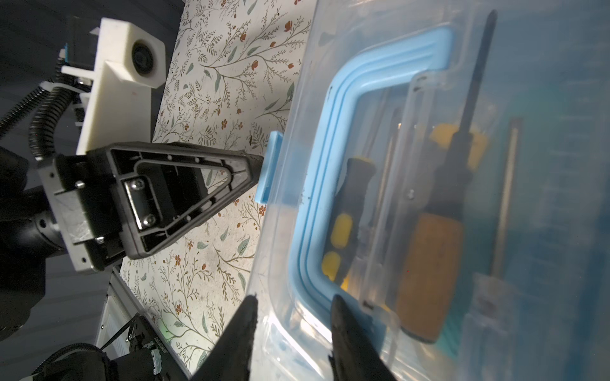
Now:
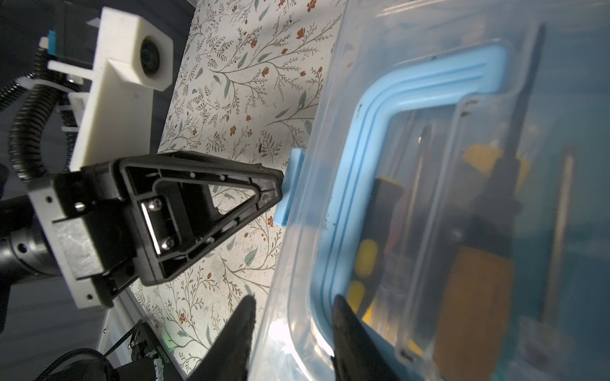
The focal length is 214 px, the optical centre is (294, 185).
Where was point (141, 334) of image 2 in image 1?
[138, 327]
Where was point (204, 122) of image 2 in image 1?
[196, 116]
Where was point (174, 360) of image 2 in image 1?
[172, 350]
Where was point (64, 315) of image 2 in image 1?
[61, 312]
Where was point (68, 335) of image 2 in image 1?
[66, 332]
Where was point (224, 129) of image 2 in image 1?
[215, 123]
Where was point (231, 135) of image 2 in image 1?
[222, 128]
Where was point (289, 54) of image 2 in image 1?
[277, 47]
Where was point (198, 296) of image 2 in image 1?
[194, 287]
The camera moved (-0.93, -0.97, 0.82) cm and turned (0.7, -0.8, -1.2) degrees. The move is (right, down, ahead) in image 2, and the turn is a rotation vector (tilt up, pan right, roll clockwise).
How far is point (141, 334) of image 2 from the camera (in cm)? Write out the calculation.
Match in image 1: (138, 327)
Lens distortion: small, but non-square pixels can throw off triangulation
Estimated depth ≈ 41.8 cm
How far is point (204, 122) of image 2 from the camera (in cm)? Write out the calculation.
Match in image 1: (196, 116)
Lens distortion: small
Without the rotation = (196, 116) rotated by (-0.7, 0.8, 1.2) degrees = (201, 117)
Shift in y = 117 − 122 = -5 px, too small to triangulate
Estimated depth ≈ 43.2 cm
